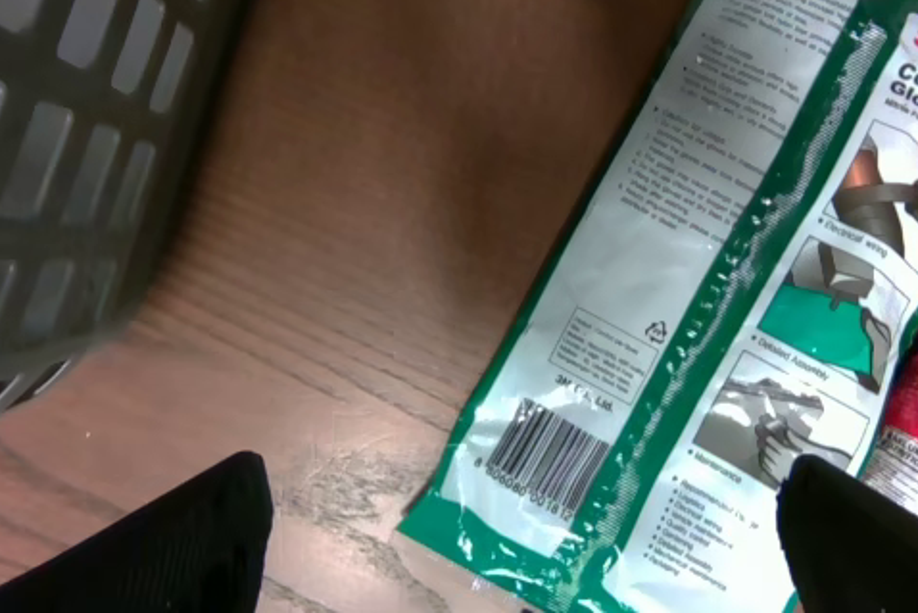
For the TCP to aim directly at the green glove package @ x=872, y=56, the required in-plane correction is 12.9 centimeters to the right and 4.4 centimeters up.
The approach-axis offset between the TCP and the green glove package is 16.4 centimeters.
